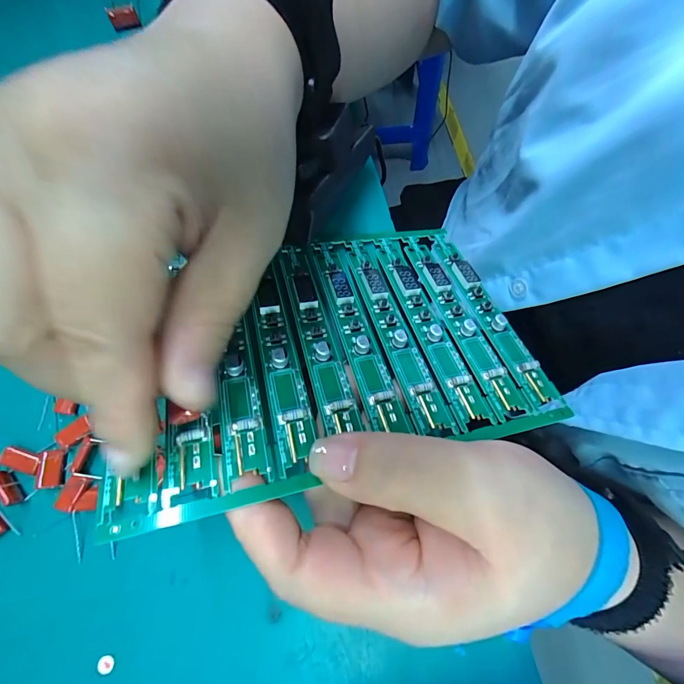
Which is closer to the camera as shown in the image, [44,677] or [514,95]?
[44,677]

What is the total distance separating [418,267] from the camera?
185 mm

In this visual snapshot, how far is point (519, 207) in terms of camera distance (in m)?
0.192

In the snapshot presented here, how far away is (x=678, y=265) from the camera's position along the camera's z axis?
14.9 centimetres

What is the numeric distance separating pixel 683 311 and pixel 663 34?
0.351 ft

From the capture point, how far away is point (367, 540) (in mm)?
106

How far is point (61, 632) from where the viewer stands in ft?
0.528

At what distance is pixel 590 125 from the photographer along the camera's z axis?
0.154 metres

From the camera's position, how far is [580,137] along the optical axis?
0.516 ft

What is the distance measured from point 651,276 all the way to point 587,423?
0.072 metres

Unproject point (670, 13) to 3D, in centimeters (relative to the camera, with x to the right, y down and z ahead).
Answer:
(12.2, -12.2, 12.7)

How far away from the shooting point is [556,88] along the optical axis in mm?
160

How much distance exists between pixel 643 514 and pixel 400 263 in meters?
0.149

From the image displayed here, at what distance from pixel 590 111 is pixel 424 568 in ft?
0.636

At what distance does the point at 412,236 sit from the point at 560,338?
3.83 inches

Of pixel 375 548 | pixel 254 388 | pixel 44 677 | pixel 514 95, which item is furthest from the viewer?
pixel 514 95

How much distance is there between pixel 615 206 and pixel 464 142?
1.042 metres

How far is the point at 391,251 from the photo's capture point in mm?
189

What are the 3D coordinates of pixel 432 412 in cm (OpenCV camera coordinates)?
(3.4, 2.6, 13.5)

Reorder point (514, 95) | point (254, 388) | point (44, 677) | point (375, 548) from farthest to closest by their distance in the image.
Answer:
point (514, 95) → point (44, 677) → point (254, 388) → point (375, 548)

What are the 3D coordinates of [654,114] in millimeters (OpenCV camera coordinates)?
(118, -86, 130)

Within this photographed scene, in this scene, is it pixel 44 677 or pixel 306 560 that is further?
pixel 44 677

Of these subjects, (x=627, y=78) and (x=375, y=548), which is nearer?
(x=375, y=548)
